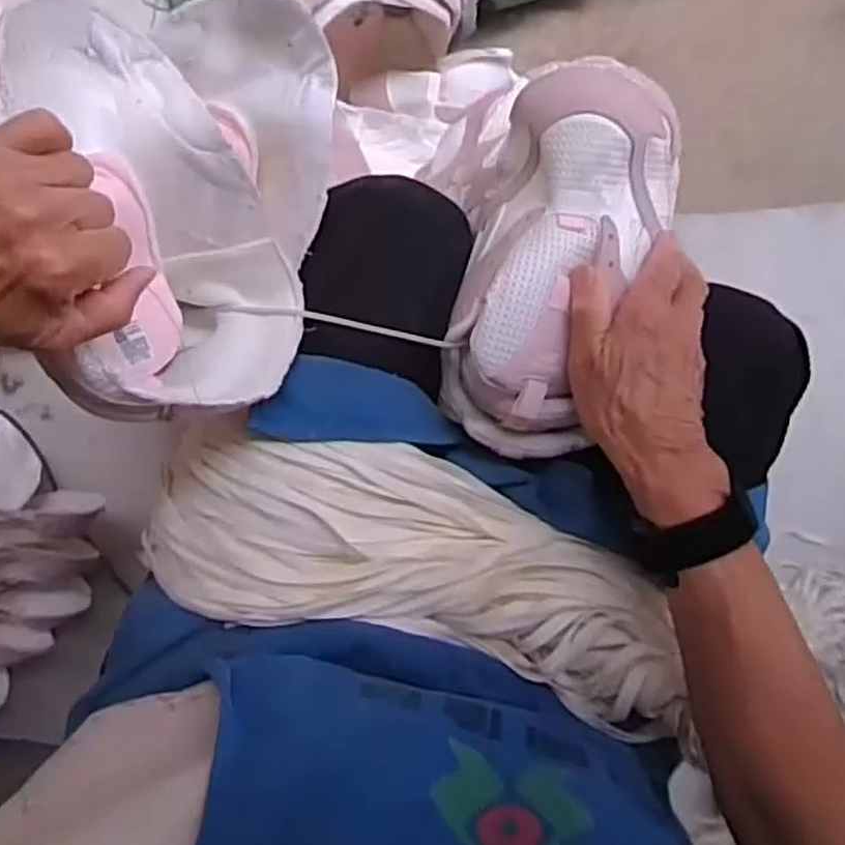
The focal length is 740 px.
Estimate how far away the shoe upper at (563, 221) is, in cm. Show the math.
Opposite edges: (618, 61), (503, 451)
True size ≈ 25.2 cm
Apparent size = √((618 − 503)² + (451 − 61)²) = 407 px
Depth = focal length × true size / apparent size = 740 × 25.2 / 407 = 45.8 cm
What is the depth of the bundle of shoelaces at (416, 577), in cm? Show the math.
Opposite edges: (154, 508), (682, 660)
True size ≈ 33.4 cm
Apparent size = √((682 − 154)² + (660 − 508)²) = 549 px
Depth = focal length × true size / apparent size = 740 × 33.4 / 549 = 45.0 cm
